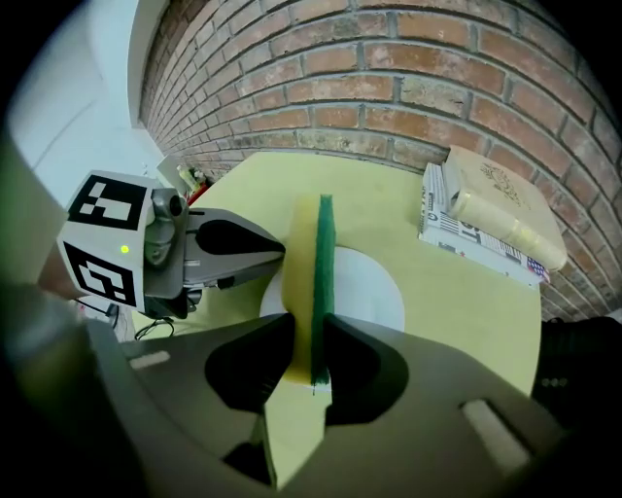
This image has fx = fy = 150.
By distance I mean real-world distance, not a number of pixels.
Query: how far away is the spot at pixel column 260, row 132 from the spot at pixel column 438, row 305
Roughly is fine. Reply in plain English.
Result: The Euclidean distance from the spot at pixel column 438, row 305 to the spot at pixel column 260, row 132 measures 0.58 m.
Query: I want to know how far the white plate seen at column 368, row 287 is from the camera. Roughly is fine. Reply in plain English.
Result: Measured from the camera, the white plate seen at column 368, row 287 is 0.16 m away.
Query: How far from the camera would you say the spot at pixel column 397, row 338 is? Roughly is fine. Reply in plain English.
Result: The estimated depth of the spot at pixel column 397, row 338 from the camera is 0.06 m.
